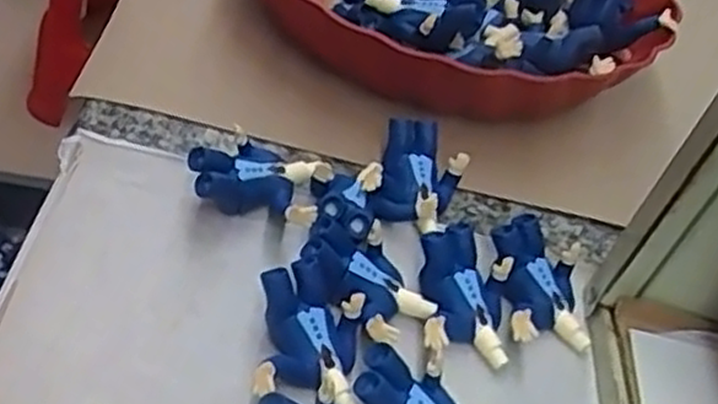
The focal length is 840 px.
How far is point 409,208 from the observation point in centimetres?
36.6

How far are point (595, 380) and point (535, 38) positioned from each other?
0.608 feet

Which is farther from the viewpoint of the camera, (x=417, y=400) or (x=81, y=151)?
(x=81, y=151)

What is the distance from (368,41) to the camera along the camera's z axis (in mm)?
396

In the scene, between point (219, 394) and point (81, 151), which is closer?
point (219, 394)

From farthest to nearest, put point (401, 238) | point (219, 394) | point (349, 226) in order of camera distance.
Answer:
1. point (401, 238)
2. point (349, 226)
3. point (219, 394)

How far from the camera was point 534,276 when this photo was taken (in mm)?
358

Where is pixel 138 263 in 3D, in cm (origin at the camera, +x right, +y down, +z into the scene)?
(-8.9, 2.5, 33.5)

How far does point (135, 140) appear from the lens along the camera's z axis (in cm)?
37.4

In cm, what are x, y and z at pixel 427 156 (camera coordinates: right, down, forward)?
(3.0, -2.1, 38.7)

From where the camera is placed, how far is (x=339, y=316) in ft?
1.044

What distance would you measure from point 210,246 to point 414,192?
9.2 centimetres

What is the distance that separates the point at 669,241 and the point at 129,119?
0.232 metres

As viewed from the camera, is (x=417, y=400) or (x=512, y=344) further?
(x=512, y=344)

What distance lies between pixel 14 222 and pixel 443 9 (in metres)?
0.928

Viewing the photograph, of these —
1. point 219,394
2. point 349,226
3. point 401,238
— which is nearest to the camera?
point 219,394

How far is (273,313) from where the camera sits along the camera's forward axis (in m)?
0.310

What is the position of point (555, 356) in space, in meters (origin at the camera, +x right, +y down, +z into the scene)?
(0.078, 0.062, 0.352)

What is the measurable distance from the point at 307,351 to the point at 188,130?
13.1cm

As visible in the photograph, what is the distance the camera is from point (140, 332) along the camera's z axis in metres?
0.313

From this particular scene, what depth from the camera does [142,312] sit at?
32.0 cm

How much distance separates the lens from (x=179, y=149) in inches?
14.90

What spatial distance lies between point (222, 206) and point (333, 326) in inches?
2.97
